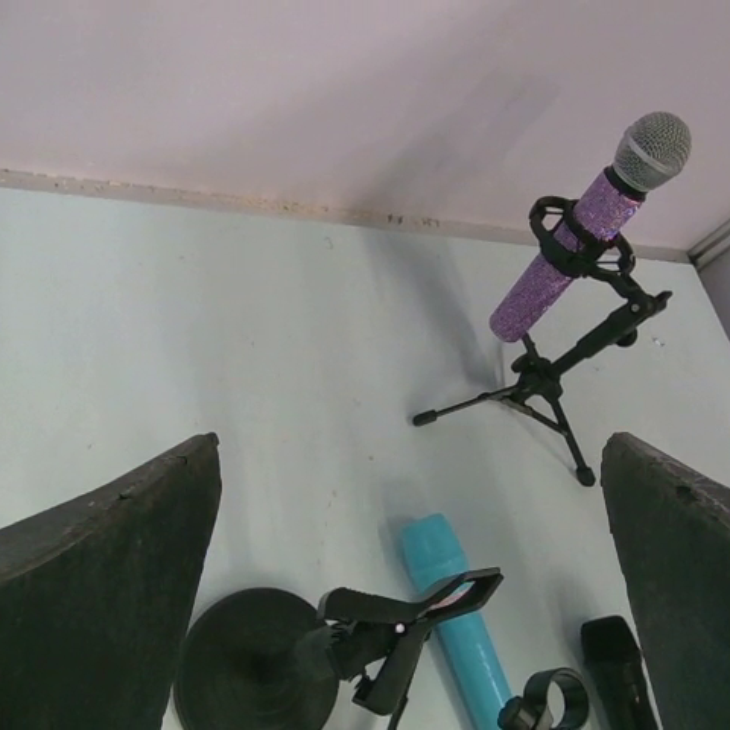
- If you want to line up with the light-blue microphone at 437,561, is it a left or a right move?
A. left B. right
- B.
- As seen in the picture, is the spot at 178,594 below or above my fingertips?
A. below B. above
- A.
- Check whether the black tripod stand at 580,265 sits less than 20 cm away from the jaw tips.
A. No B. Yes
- A.
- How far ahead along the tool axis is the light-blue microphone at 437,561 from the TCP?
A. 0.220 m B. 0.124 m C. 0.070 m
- B.
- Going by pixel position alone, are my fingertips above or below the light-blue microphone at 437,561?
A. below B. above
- B.
